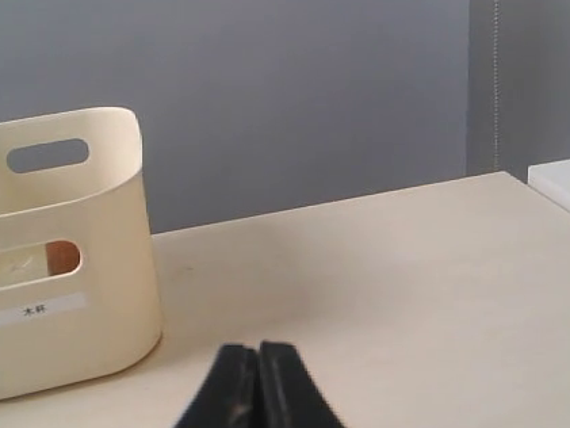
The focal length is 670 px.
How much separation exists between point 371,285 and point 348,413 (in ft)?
0.514

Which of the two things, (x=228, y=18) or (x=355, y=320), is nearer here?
(x=355, y=320)

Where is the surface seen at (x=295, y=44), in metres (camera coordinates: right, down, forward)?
(0.016, -0.248, 0.976)

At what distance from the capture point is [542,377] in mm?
441

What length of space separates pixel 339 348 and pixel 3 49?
26.60 inches

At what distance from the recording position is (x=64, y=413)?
0.452 meters

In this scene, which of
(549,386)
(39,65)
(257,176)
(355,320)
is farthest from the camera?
(257,176)

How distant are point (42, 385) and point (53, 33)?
592mm

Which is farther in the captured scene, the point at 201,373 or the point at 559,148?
the point at 559,148

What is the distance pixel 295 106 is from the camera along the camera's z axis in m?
1.013

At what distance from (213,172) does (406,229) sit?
0.453 m

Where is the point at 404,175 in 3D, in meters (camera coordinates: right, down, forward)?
(0.194, -0.063, 1.094)

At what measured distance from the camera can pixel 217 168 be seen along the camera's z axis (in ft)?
3.375

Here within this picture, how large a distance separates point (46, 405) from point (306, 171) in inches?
26.03

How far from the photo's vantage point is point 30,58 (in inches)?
36.08

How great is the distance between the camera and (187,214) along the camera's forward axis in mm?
1051

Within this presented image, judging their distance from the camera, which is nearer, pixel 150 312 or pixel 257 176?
pixel 150 312

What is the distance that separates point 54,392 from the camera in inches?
18.67

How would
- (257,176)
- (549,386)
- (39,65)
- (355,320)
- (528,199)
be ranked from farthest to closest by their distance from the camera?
1. (257,176)
2. (39,65)
3. (528,199)
4. (355,320)
5. (549,386)

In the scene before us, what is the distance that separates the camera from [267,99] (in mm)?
1000

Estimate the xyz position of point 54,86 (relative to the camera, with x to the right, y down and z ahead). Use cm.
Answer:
(-32.5, -18.1, 93.6)

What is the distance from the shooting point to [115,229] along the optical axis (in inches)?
17.25

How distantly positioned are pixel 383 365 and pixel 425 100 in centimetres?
66.2
